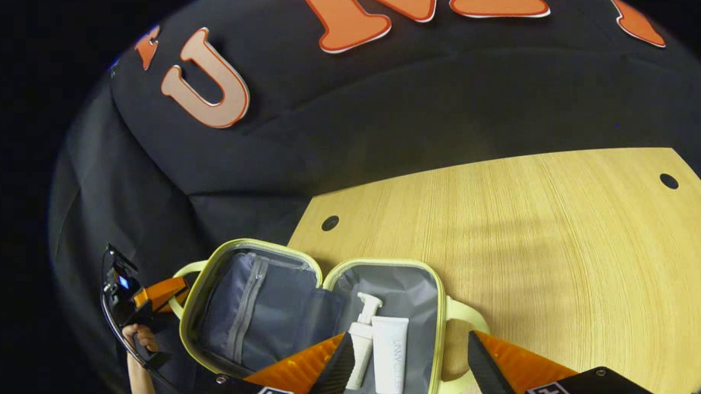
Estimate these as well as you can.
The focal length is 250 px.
Between the white squeeze tube and the point at (439, 341), what's closest to the camera? -> The point at (439, 341)
How far away from the viewer does the white pump bottle sit? -> Around 12.7 inches
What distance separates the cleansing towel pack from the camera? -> Not in this picture
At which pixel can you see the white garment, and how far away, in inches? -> Can't see any white garment
dist the point at (290, 379) to the point at (363, 141)? -> Around 21.4 inches
